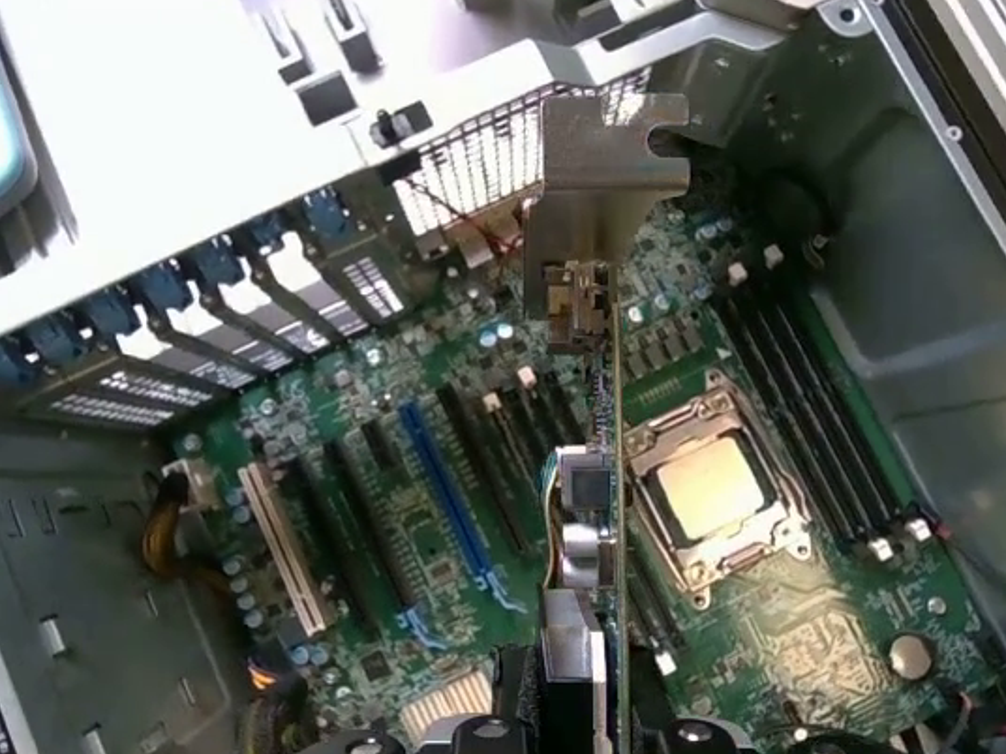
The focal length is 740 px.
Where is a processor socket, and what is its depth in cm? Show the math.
Pixel: (719, 507)
Edge pixels: (672, 410), (750, 565)
Apparent size = √((750 − 672)² + (565 − 410)²) = 174 px
Real size ≈ 8.3 cm
Depth = focal length × real size ÷ apparent size = 740 × 8.3 ÷ 174 = 35.3 cm
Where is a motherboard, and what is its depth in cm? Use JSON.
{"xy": [370, 501], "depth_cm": 36.4}
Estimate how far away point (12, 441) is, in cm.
26.4
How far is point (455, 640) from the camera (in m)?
0.355
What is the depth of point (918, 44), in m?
0.230
